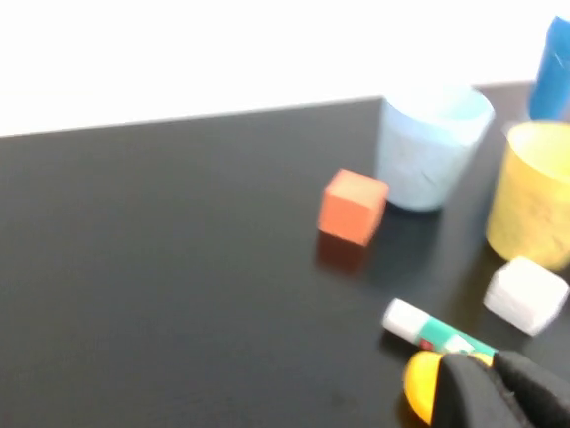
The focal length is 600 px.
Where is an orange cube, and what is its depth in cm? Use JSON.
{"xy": [353, 207], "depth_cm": 43.4}
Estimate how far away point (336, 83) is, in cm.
66.7
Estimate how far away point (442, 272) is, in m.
0.425
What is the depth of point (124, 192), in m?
0.494
